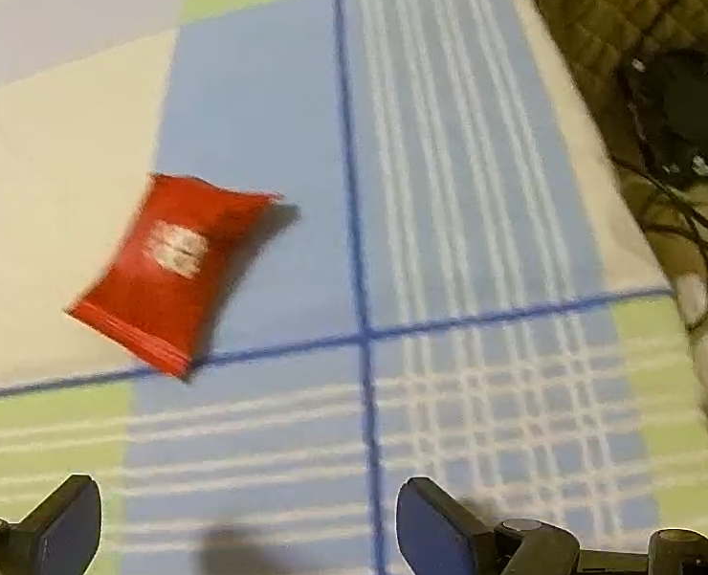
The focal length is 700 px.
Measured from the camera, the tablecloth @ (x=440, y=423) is 19.2 centimeters away.
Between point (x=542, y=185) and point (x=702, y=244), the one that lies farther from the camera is point (x=702, y=244).
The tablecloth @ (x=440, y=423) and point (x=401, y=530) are 6.3 centimeters apart.
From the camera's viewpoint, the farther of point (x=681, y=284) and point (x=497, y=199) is point (x=681, y=284).
